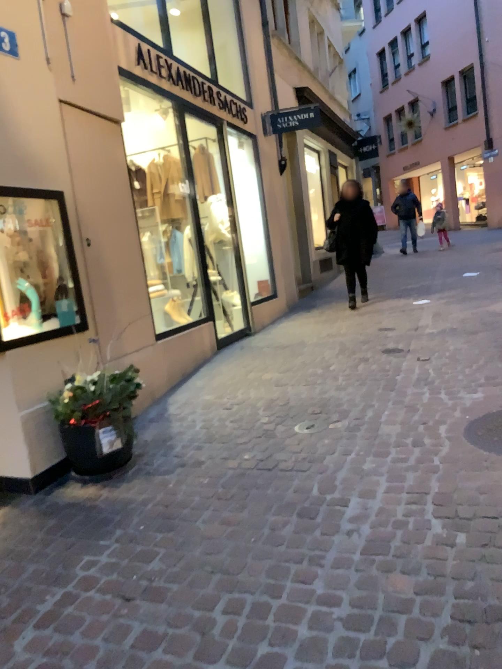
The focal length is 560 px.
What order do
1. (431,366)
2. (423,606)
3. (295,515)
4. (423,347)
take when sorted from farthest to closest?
(423,347) → (431,366) → (295,515) → (423,606)

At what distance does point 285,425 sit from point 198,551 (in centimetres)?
137

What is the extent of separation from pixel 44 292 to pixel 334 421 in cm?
199

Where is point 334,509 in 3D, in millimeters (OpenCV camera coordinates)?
(380, 818, 2523)

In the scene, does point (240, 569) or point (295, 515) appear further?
point (295, 515)

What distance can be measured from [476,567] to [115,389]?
6.78ft

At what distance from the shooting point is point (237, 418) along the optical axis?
385 cm

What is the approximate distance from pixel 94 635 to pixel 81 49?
3554 millimetres

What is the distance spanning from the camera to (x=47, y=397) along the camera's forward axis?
10.8 feet

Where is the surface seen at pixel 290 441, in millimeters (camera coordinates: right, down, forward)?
(240, 681, 3348)

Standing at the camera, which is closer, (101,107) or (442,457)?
(442,457)

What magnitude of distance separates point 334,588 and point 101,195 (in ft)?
9.94

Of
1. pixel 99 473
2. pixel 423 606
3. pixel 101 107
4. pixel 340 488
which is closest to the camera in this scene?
pixel 423 606

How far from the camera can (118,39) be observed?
447 cm

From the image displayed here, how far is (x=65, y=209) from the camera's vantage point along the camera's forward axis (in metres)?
3.62

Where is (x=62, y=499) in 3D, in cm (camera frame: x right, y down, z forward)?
(-99, 91, 299)

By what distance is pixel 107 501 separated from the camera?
290cm

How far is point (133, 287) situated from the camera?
4.35 m

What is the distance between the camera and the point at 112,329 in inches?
158

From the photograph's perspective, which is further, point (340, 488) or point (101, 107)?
point (101, 107)

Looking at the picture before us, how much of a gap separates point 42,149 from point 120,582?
254 cm

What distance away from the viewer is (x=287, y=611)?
6.29ft

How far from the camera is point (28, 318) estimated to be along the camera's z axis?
333 cm
